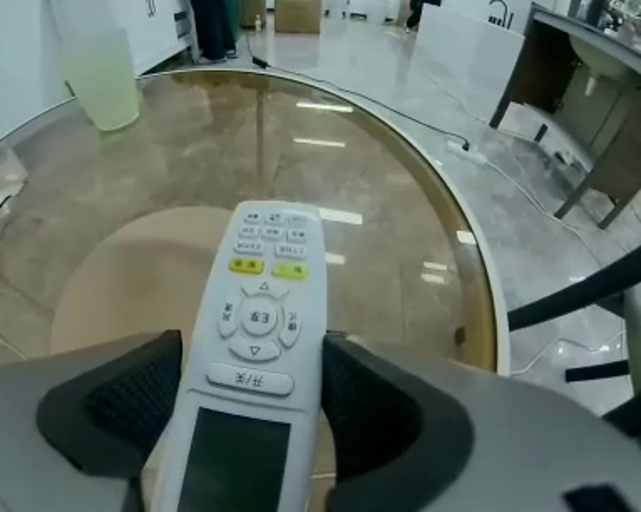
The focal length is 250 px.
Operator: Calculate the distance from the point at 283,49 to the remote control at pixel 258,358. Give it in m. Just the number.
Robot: 2.67
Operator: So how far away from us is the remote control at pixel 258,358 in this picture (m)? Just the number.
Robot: 0.09
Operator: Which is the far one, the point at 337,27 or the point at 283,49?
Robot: point at 337,27
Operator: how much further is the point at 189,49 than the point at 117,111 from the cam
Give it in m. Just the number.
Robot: 1.29
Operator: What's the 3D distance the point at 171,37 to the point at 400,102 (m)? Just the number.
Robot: 1.60
